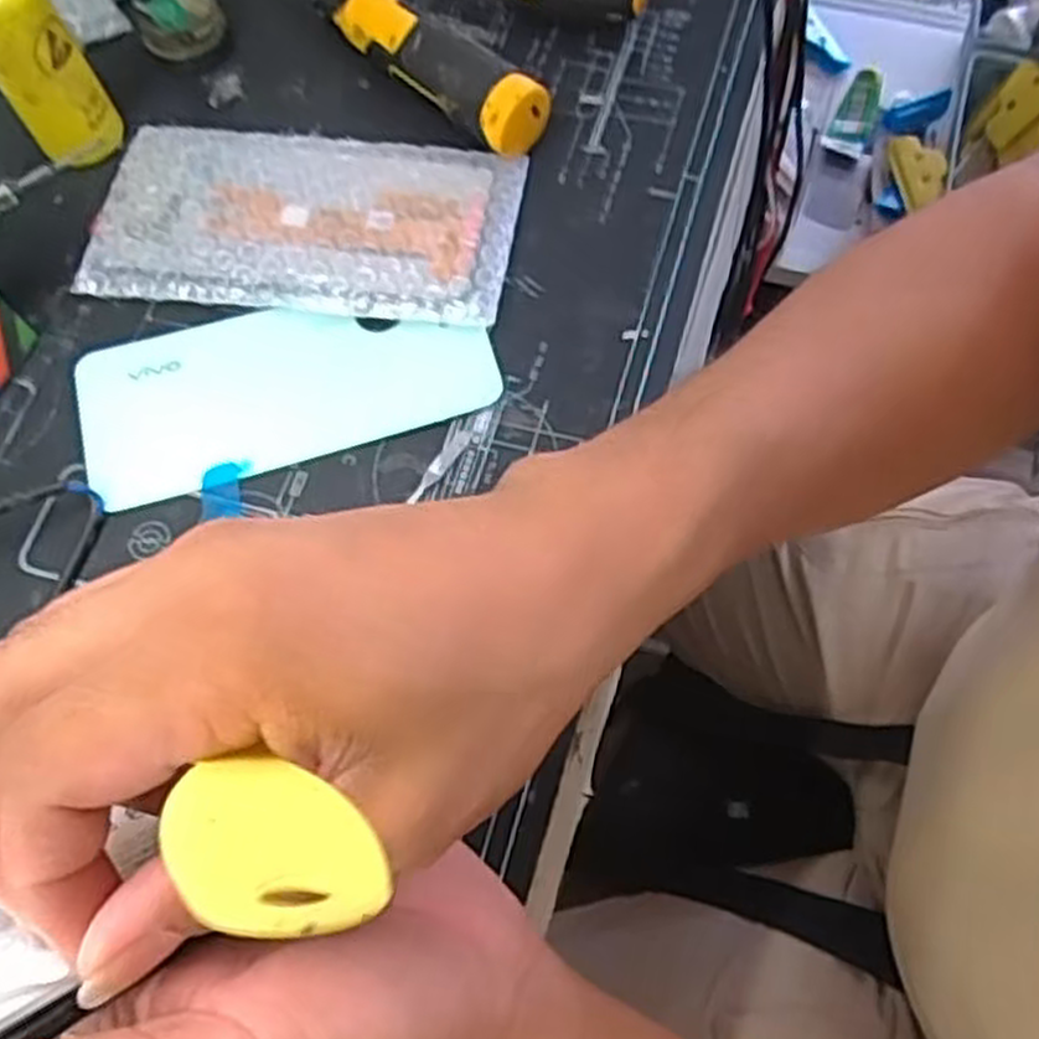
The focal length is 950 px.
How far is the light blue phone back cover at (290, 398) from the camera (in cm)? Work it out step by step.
Edges: (82, 438), (489, 336)
Actual span ≈ 16.8 cm
Apparent span = √((489 − 82)² + (438 − 336)²) = 420 px
Depth = focal length × actual span ÷ apparent span = 950 × 16.8 ÷ 420 = 38.0 cm
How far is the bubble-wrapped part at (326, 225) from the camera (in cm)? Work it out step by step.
Edges: (102, 208), (514, 240)
Actual span ≈ 17.3 cm
Apparent span = √((514 − 102)² + (240 − 208)²) = 413 px
Depth = focal length × actual span ÷ apparent span = 950 × 17.3 ÷ 413 = 39.8 cm
